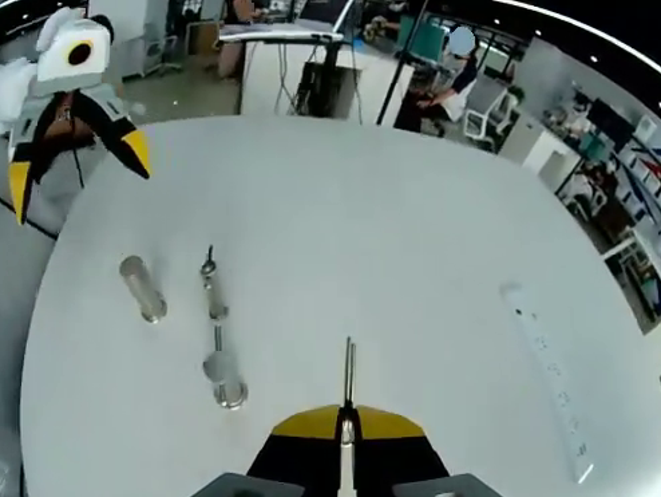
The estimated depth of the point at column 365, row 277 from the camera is 29.4 cm.
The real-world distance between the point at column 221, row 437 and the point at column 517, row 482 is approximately 28.2 cm.
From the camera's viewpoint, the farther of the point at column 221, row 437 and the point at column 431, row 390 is the point at column 431, row 390.
